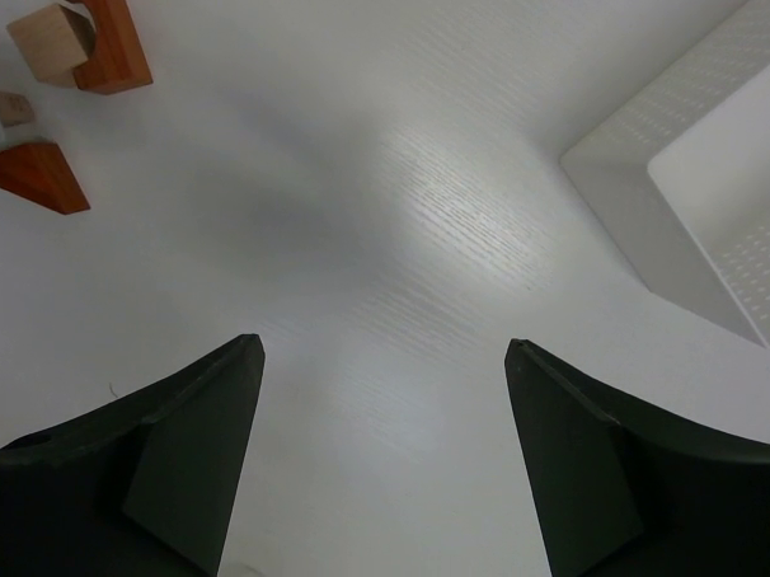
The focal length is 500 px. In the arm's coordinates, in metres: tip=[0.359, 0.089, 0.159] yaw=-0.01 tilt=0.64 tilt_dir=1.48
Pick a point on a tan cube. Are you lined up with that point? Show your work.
Tan cube: pixel (54, 37)
Going straight down, the gripper lands at: (366, 254)
Offset right in the image: about -0.158 m
Offset up in the image: about 0.119 m
Image right, in the arm's axes = (cos(yaw), sin(yaw)) = (cos(-0.01), sin(-0.01)) = (1.000, -0.010)
Image up, in the arm's axes = (-sin(yaw), cos(yaw)) = (0.010, 1.000)
Move = offset right * image right + offset up * image up = -0.158 * (1.000, -0.010) + 0.119 * (0.010, 1.000) = (-0.157, 0.121) m
Target = tip + move = (0.359, 0.089) + (-0.157, 0.121) = (0.202, 0.210) m
Distance to move = sqrt((-0.157)^2 + 0.121^2) = 0.198 m
Lined up (within 0.02 m)? 0.198 >= 0.02, so no
